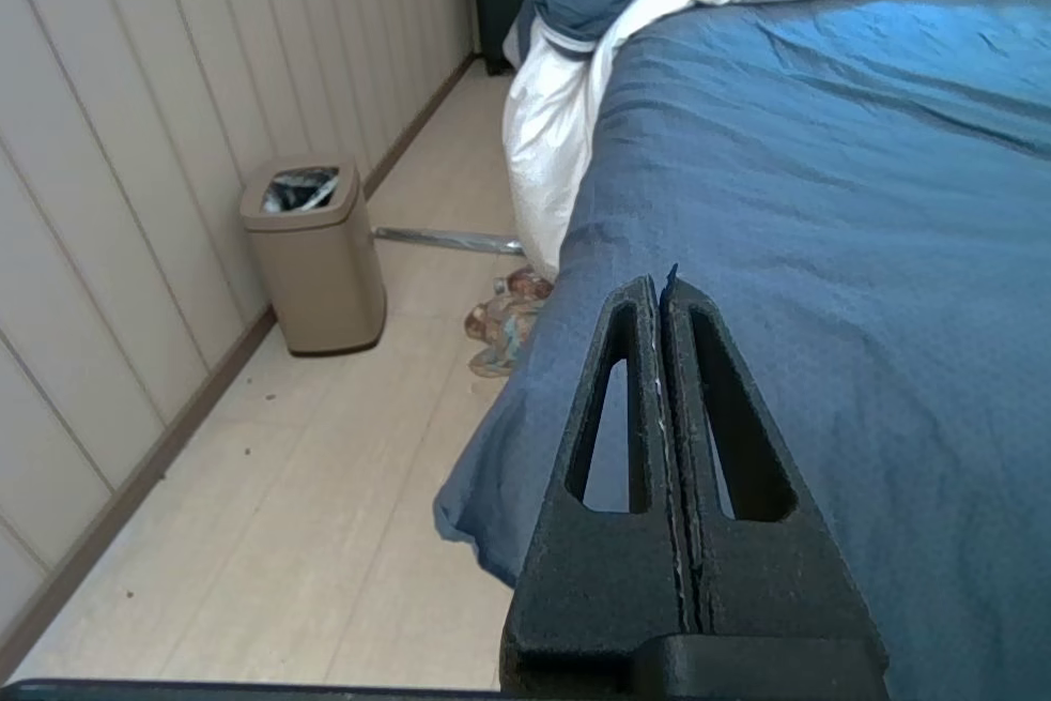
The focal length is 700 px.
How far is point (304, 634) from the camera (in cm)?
72.7
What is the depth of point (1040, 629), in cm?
37.0
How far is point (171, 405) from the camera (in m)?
0.901
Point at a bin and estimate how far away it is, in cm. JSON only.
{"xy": [307, 223], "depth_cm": 94.1}
